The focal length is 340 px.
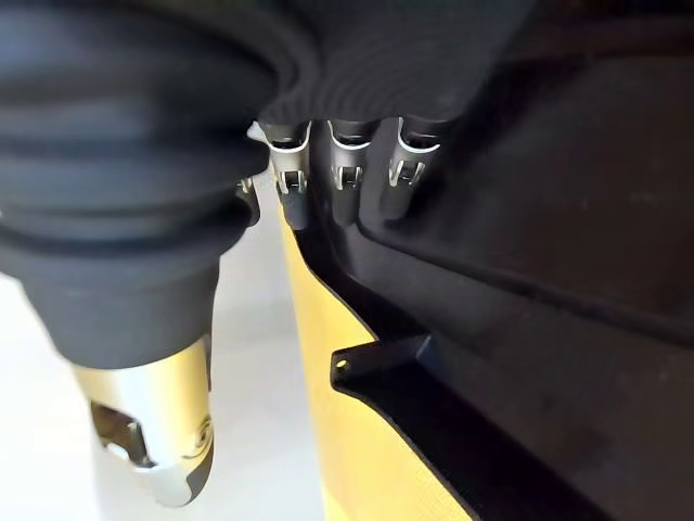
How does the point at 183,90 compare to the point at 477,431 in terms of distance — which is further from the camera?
the point at 477,431

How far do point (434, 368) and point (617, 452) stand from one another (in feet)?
0.21

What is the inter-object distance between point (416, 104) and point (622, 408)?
0.10 m

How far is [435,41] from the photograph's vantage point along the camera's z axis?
61mm

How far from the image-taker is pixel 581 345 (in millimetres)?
108

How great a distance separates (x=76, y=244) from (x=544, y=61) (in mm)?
131

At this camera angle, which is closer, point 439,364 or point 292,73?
point 292,73

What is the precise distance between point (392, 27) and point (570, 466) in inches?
5.53

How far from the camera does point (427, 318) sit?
0.510 ft

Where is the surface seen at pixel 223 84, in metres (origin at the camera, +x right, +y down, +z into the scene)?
(-0.015, -0.027, 0.049)

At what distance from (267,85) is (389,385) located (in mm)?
119

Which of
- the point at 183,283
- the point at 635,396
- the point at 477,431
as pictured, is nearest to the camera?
the point at 183,283

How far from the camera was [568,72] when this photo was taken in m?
0.10

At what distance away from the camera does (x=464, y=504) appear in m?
0.10

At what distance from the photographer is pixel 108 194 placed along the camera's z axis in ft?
0.16

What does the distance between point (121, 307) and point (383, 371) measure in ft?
0.35

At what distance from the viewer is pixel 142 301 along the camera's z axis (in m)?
0.07

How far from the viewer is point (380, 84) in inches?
2.69

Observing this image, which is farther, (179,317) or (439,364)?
(439,364)

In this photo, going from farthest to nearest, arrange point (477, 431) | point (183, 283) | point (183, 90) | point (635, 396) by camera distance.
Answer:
point (477, 431) > point (635, 396) > point (183, 283) > point (183, 90)

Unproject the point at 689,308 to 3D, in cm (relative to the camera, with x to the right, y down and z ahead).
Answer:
(9.0, 0.8, 8.5)

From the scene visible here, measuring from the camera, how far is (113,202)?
50 millimetres

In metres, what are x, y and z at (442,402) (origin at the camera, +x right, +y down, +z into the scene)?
(0.045, 0.051, 0.139)
